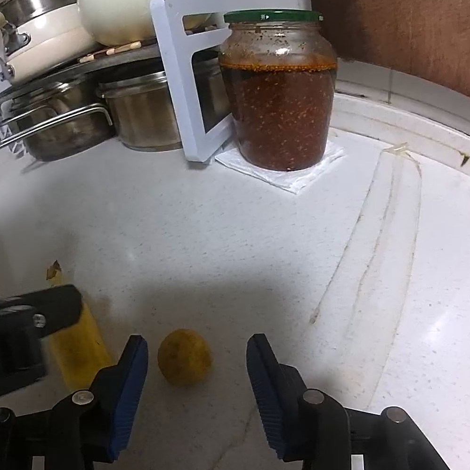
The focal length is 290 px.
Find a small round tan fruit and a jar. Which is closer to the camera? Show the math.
Small round tan fruit: pixel (185, 359), depth ≈ 12.7 cm
Jar: pixel (277, 59), depth ≈ 16.7 cm
Compare the depths: 12.7 < 16.7
Closer to the camera: small round tan fruit
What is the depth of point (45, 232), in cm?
25.3
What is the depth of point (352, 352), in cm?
13.2
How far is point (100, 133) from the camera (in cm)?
36.7
